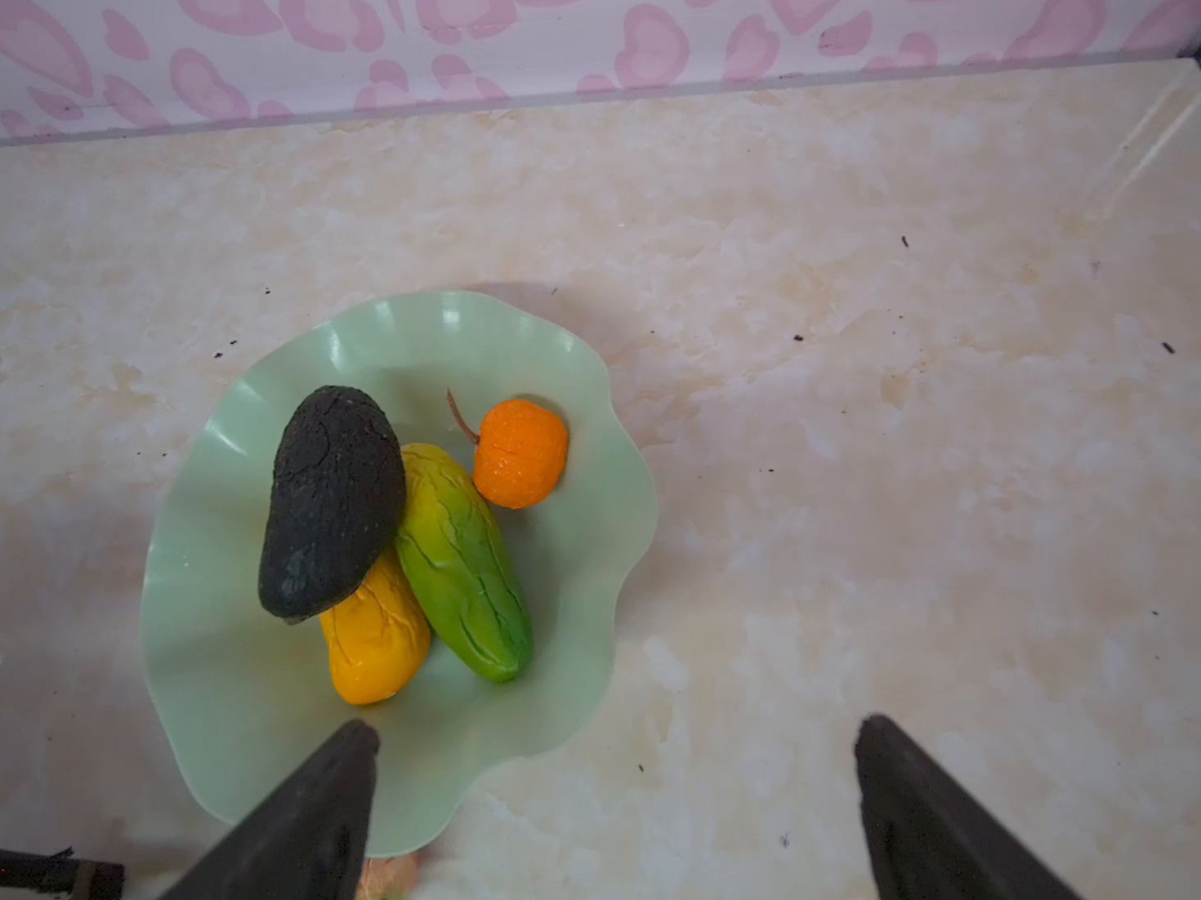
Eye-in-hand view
Question: If the photo were rotated a quarter turn clockwise, would the dark avocado end up nearer the top or bottom?
Answer: top

Question: If you had to point to where the dark avocado is, would you point right or left of centre?
Answer: left

